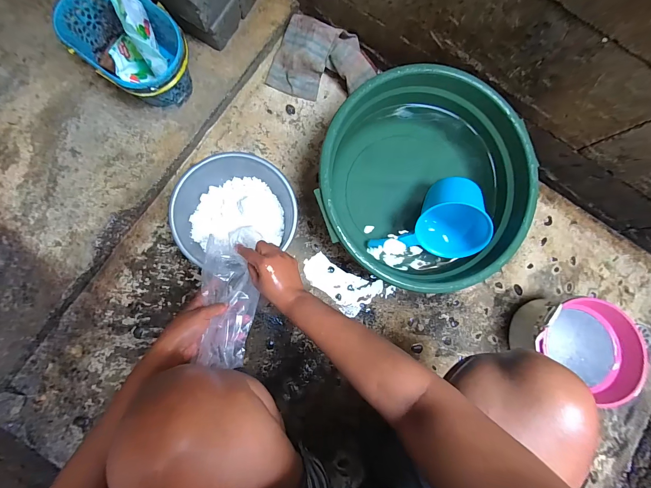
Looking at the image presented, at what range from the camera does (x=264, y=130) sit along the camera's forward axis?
0.70 metres

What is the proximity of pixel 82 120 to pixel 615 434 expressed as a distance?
1444 mm

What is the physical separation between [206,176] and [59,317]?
0.41 metres

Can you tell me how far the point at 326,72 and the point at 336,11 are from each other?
0.12m

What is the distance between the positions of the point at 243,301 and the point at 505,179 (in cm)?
57.8

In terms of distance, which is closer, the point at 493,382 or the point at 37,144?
the point at 493,382

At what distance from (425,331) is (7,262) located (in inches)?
35.03

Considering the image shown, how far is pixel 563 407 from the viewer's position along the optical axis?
1.137 feet

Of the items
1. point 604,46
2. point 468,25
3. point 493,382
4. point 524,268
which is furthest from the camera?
point 524,268

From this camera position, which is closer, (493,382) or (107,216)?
(493,382)

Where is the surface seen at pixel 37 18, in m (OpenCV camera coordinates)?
(-0.591, -0.462, 0.615)

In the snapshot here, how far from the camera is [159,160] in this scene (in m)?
0.64

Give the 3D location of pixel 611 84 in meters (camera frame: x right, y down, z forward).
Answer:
(0.476, -0.266, 0.500)

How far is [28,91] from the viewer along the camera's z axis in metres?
0.61

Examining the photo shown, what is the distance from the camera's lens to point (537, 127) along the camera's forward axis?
670mm

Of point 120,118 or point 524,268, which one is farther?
point 524,268

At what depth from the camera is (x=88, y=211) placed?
0.61 m

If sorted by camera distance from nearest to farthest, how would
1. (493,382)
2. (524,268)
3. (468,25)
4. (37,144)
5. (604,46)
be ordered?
1. (493,382)
2. (604,46)
3. (468,25)
4. (37,144)
5. (524,268)

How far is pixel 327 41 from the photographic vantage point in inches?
25.96

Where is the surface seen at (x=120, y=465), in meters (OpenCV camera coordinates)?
(-0.181, 0.196, 0.266)

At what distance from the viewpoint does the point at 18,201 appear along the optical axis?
1.944 ft

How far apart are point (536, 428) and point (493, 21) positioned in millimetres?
614

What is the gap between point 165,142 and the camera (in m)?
0.64
